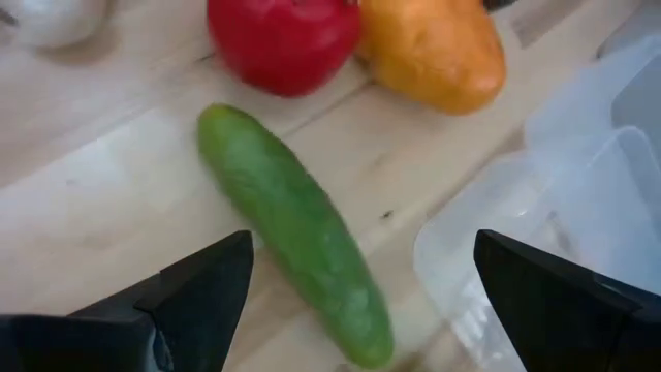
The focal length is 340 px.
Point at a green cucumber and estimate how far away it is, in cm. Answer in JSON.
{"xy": [294, 221], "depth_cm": 15.4}
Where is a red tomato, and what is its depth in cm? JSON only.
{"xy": [281, 40], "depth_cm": 13.2}
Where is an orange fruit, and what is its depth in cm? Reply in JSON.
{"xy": [434, 52], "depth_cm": 16.7}
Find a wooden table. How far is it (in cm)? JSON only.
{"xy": [94, 208], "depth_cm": 15.4}
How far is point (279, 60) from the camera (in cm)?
13.8
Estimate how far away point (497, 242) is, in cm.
9.5
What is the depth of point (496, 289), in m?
0.10
